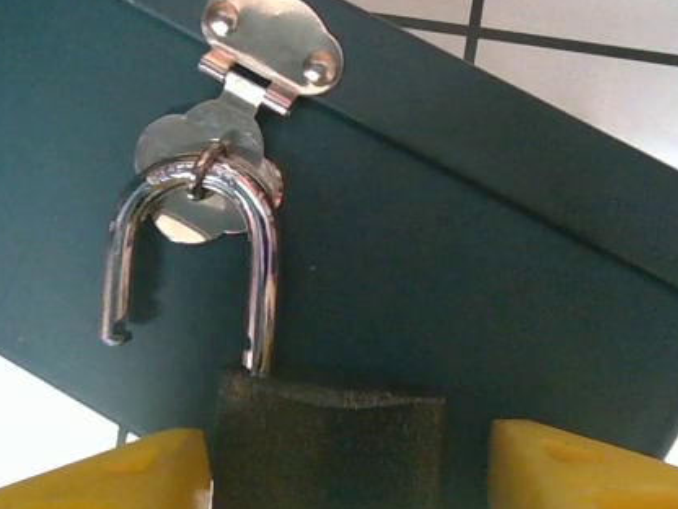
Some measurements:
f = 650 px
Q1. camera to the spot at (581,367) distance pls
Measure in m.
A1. 0.099

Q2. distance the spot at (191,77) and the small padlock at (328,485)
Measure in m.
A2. 0.064

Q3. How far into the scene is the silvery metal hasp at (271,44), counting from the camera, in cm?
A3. 9.7

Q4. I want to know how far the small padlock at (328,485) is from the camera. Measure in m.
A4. 0.087

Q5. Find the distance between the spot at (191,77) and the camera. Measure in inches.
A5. 3.9

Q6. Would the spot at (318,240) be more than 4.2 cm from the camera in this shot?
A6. Yep.

